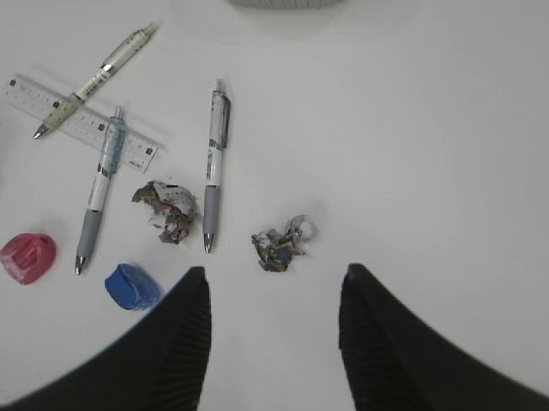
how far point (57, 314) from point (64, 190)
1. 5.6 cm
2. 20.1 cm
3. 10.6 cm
3
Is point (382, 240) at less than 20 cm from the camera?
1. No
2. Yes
1
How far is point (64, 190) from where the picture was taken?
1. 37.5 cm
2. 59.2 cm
1
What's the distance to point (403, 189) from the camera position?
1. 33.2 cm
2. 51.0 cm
1
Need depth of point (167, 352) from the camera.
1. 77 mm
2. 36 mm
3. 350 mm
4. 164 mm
1
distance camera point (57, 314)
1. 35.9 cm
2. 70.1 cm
1
